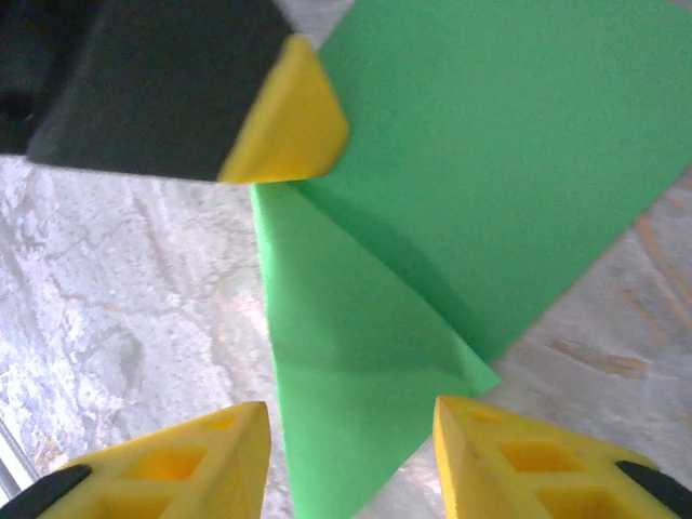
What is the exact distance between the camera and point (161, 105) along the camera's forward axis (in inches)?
3.19

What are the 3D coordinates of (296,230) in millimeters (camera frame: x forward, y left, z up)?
(139, 17, 10)

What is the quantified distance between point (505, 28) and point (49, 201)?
0.210 m

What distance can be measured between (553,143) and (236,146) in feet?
0.302

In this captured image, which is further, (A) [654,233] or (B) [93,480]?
(A) [654,233]

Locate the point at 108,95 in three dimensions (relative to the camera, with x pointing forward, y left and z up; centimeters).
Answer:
(7.7, 4.4, 3.0)

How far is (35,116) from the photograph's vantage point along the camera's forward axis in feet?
0.267

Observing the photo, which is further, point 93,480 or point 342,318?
point 342,318

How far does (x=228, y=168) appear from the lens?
0.300 ft

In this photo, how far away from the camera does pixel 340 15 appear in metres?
0.151

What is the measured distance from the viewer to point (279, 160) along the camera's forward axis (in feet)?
0.332

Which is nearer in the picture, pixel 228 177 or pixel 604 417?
pixel 228 177

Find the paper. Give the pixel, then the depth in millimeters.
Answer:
(357,378), 135 millimeters

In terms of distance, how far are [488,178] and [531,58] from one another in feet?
0.127

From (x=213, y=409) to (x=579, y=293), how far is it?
0.134 metres

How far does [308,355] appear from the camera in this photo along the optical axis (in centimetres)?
13.9

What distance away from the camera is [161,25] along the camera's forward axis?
0.075 m

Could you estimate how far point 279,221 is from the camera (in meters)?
0.139
